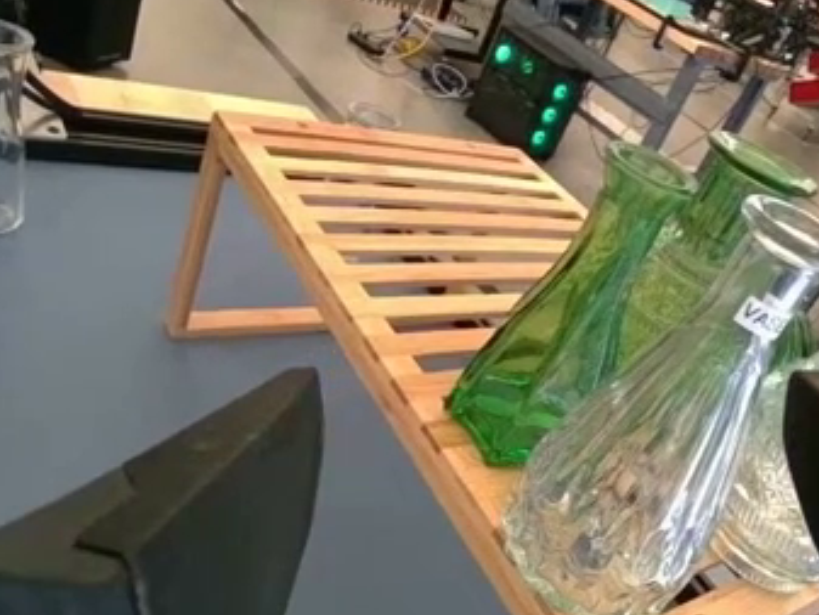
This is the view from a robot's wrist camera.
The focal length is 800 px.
Input: By how much should the gripper move forward to bring its tips level with the green vase at [552, 353], in cm? Answer in a sentence.
Output: The forward distance from the fingertips along the tool axis to the green vase at [552, 353] is 18.5 cm.
